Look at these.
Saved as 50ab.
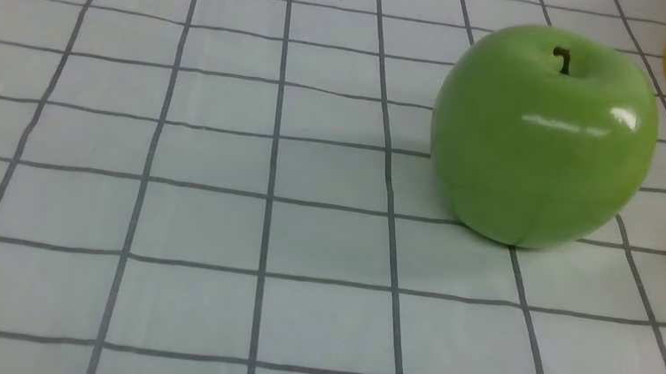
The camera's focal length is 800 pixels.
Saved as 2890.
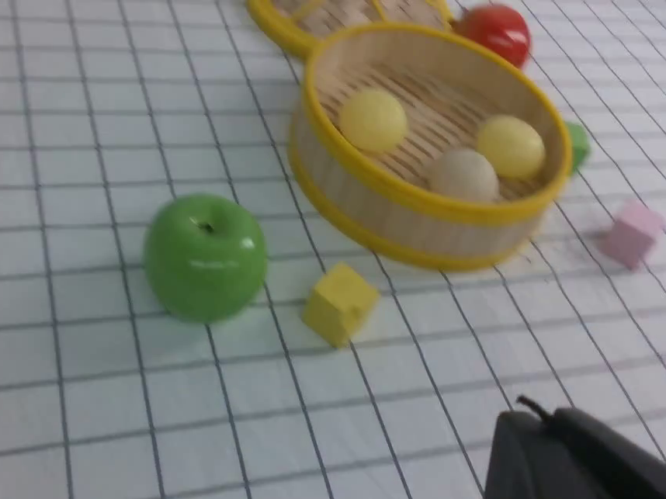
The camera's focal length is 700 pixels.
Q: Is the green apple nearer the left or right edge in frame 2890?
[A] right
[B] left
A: B
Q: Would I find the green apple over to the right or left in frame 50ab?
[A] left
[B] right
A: B
